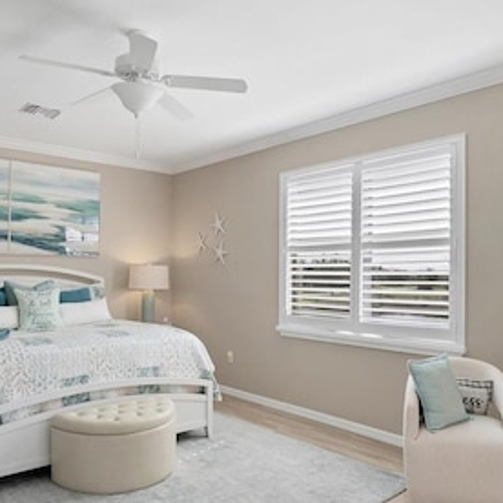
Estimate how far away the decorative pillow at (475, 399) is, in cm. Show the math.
Edge pixels: (474, 379), (474, 415)
True span ≈ 22.4 cm
Span in pixels = 415 − 379 = 36 px
Focal length ≈ 510 px
Depth = focal length × true span ÷ span in pixels = 510 × 22.4 ÷ 36 = 317.3 cm
